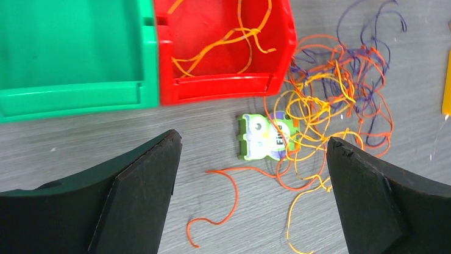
Would the red bin at (x=202, y=20) remain out ahead of the end effector after it moves 300 mm forward? no
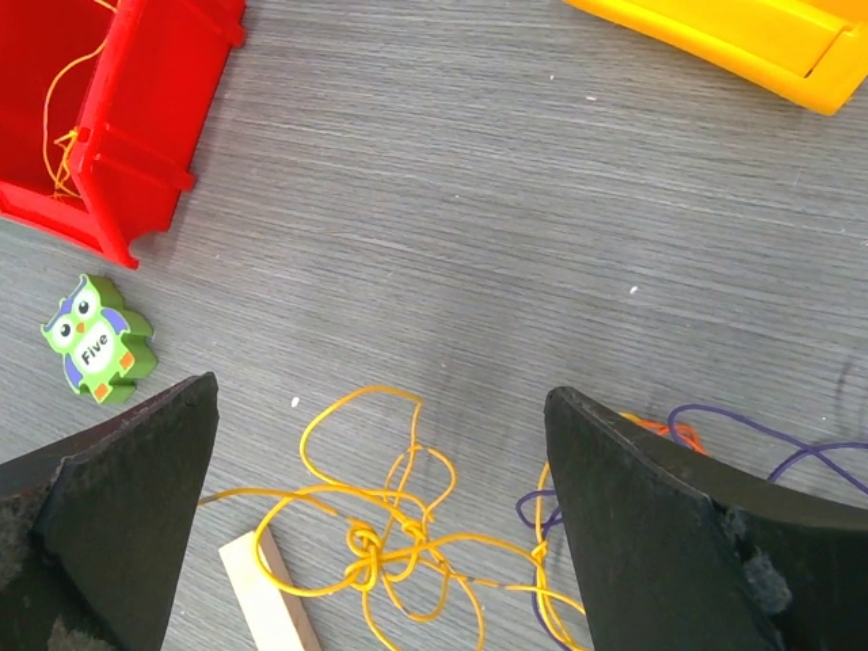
Would the red bin at (x=133, y=95) remain out ahead of the end effector after it moves 400 mm forward? no
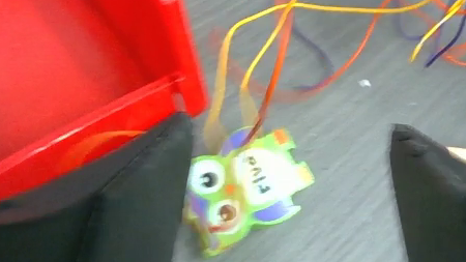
Would the red bin at (x=29, y=52) remain out ahead of the end effector after it moves 60 mm forward? yes
